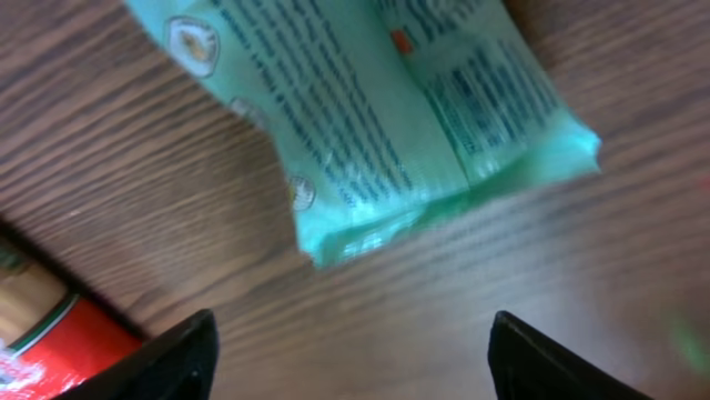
Would you say the surface at (x=453, y=272) or the surface at (x=180, y=91) is farther from the camera? -> surface at (x=453, y=272)
distance camera the surface at (x=414, y=379)
(in mm) -> 195
Say how far the surface at (x=643, y=42) is from the surface at (x=263, y=376). (in mm) -> 218
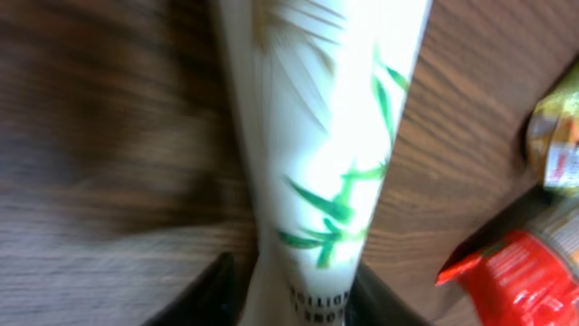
Would you say the white tube seen at (x=326, y=136) or the surface at (x=560, y=92) is farther from the camera? -> surface at (x=560, y=92)
distance camera the surface at (x=562, y=52)
(in mm) -> 197
Say how far the white tube seen at (x=326, y=136) is from the surface at (x=135, y=196). (in mm) -> 66
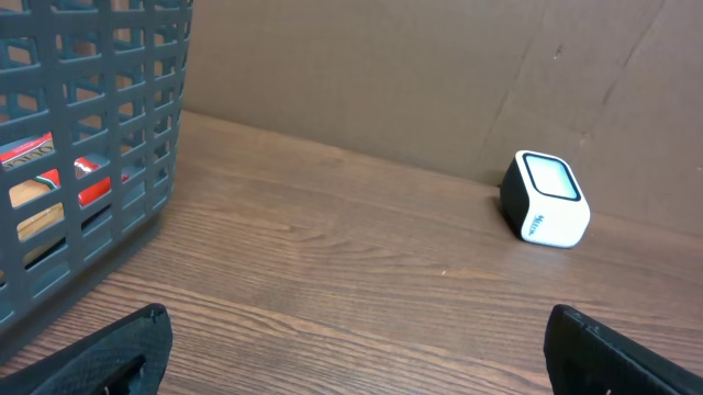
Would you say the surface at (x=173, y=248) or the scanner seen at (x=546, y=200) is farther from the camera? -> scanner seen at (x=546, y=200)
distance camera the surface at (x=488, y=339)
(in mm) -> 324
Say how far the scanner seen at (x=546, y=200) is from the surface at (x=218, y=172). (in mm) -> 435
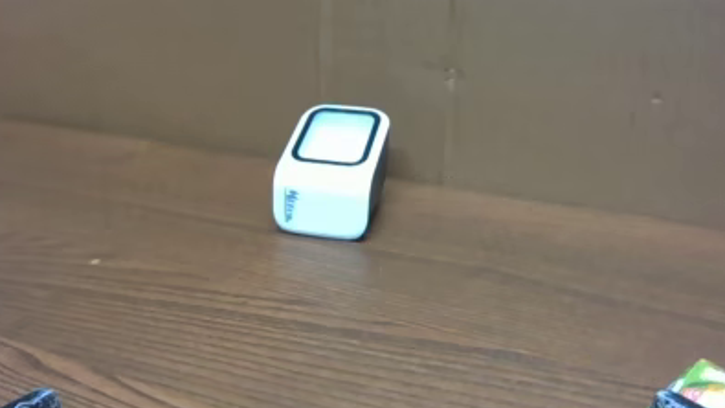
Would you say the green packet seen at (x=720, y=394) or the cardboard wall seen at (x=597, y=26) is farther from the camera? -> cardboard wall
distance camera the surface at (x=59, y=254)
(in mm) -> 509
Say how far the cardboard wall seen at (x=597, y=26) is from the green packet seen at (x=720, y=394). (in mm) -> 354
